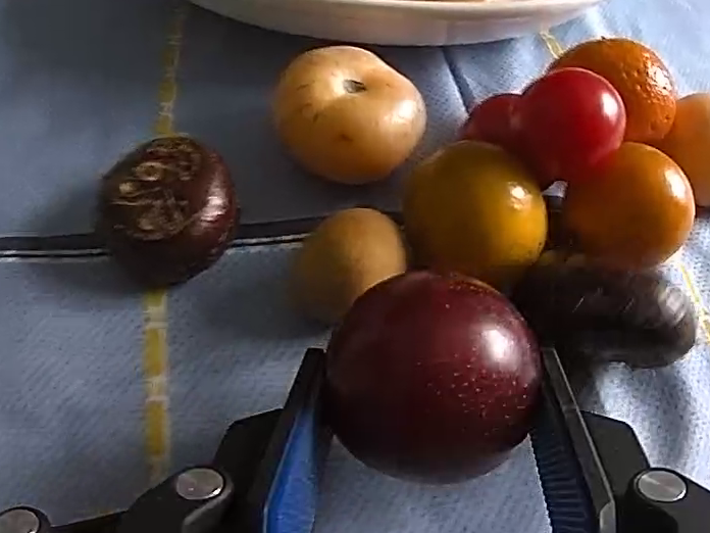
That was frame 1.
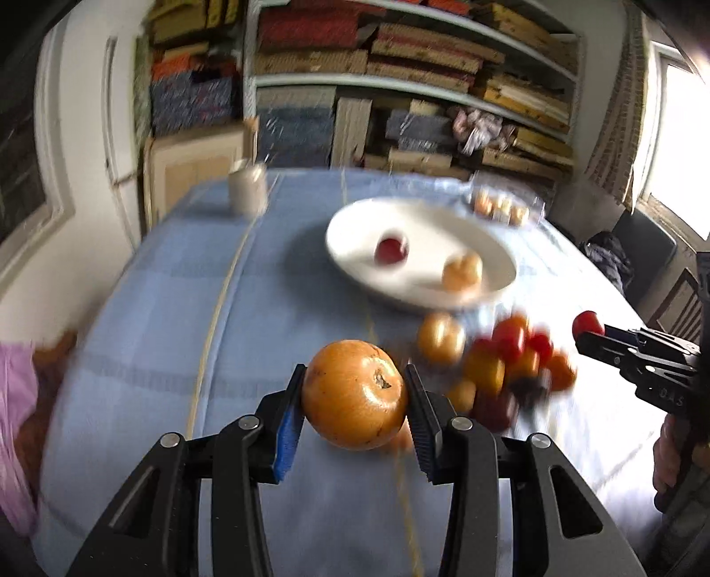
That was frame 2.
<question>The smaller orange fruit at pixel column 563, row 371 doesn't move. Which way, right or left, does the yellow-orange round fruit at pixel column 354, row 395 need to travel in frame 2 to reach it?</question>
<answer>right</answer>
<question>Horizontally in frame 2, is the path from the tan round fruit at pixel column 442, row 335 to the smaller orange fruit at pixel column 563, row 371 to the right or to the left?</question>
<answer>right</answer>
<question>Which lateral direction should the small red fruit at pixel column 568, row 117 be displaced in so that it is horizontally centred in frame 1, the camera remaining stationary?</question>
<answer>left</answer>
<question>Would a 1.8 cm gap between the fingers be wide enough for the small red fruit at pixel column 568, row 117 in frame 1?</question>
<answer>Nope</answer>
